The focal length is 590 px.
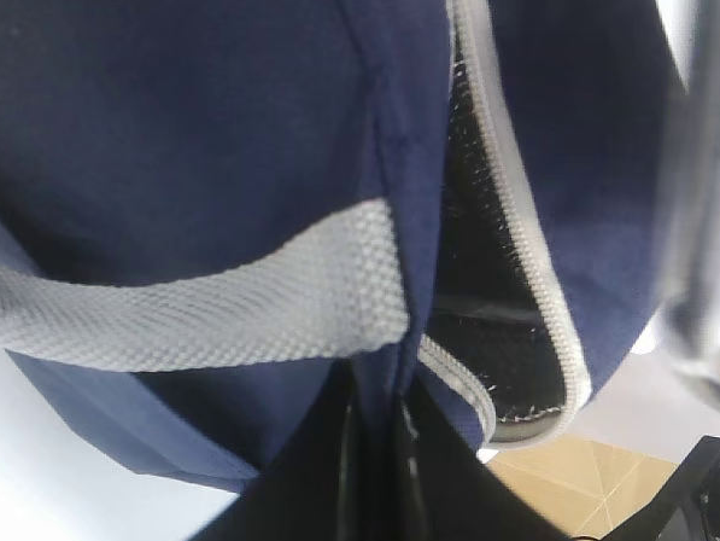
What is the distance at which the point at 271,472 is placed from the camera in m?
0.08

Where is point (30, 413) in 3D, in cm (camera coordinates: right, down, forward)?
(-13.2, 5.7, 24.2)

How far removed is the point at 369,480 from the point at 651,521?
1.902ft

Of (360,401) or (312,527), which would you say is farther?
(360,401)

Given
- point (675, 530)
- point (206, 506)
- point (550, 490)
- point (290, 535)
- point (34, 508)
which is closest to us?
point (290, 535)

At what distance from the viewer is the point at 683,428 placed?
1.06 metres

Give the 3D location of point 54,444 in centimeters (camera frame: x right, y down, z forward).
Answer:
(-12.4, 7.1, 24.8)

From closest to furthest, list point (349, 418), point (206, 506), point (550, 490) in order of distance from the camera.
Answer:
point (349, 418)
point (206, 506)
point (550, 490)

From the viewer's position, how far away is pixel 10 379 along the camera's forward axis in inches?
9.36

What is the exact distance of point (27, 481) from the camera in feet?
0.79

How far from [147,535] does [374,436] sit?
0.720ft

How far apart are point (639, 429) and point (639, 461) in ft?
2.64

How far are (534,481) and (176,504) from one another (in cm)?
148.2

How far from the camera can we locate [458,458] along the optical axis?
0.08 metres

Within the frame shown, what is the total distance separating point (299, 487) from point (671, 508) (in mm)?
602

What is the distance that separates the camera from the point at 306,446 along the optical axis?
0.09m

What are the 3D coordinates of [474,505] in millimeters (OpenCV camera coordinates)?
(14, 28, 72)

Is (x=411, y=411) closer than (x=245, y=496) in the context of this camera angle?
No

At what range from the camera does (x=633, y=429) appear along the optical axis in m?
1.19

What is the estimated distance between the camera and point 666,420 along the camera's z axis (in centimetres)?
108.5

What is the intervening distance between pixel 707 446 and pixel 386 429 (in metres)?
0.63

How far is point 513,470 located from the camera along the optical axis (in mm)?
1538

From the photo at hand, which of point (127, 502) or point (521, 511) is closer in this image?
point (521, 511)
